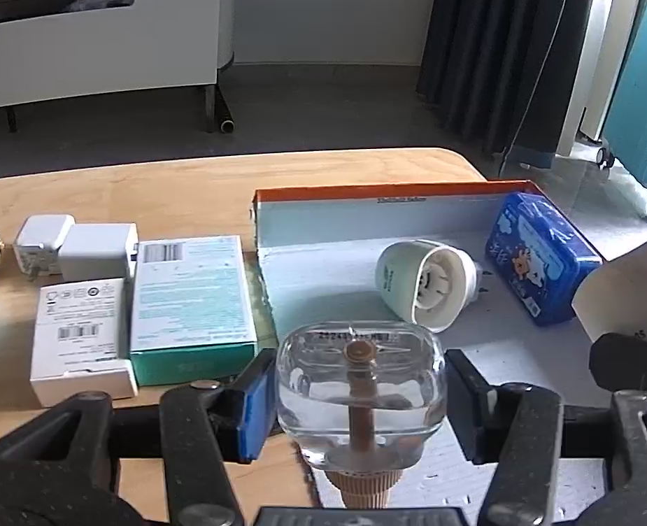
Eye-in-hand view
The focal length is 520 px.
| distant one of the spot at 146,180, the spot at 510,136 | The spot at 510,136. |
| farther from viewpoint the spot at 414,447 vs the spot at 265,150 | The spot at 265,150. |
| camera range to the spot at 471,1 | 114.5 centimeters. |
